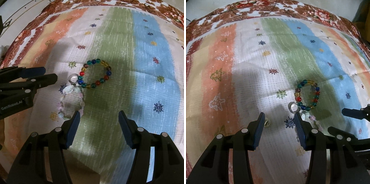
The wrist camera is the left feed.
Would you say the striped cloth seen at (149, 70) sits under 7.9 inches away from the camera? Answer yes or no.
yes
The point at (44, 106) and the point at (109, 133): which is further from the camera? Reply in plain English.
Ranking the point at (44, 106) and the point at (109, 133) by depth, the farther comes out as the point at (44, 106).
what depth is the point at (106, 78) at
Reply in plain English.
The point at (106, 78) has a depth from the camera of 6.2 inches.
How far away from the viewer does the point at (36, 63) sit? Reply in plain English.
Seen from the camera, the point at (36, 63) lies at a depth of 8.5 inches.
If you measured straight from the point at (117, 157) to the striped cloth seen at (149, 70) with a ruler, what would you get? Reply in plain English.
The segment joining the point at (117, 157) and the striped cloth seen at (149, 70) has a length of 7.1 inches.
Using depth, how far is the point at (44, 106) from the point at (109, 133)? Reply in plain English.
The estimated distance from the point at (109, 133) to the point at (44, 106) is 5.5 inches.
